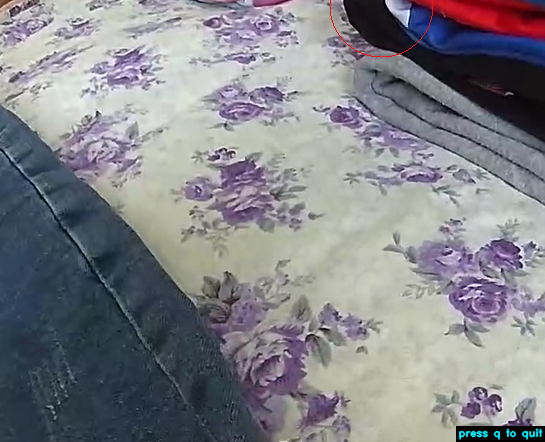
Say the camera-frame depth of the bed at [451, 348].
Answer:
Around 144 millimetres.
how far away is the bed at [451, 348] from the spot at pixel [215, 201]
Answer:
About 116 millimetres apart.
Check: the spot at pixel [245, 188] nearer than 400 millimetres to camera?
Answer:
yes
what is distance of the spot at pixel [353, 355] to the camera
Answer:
Maybe 146 millimetres.
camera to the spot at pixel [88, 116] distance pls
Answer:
Close to 285 millimetres.
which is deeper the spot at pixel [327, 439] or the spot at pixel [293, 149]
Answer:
The spot at pixel [293, 149], it's more distant.
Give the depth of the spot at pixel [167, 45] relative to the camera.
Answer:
About 336 millimetres.
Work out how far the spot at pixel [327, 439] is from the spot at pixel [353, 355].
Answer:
Roughly 29 millimetres in a straight line.
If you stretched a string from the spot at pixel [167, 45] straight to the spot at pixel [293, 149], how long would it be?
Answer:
Roughly 156 millimetres in a straight line.
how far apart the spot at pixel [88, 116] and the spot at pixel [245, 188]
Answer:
Close to 128 millimetres.
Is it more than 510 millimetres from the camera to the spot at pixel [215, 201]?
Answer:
no
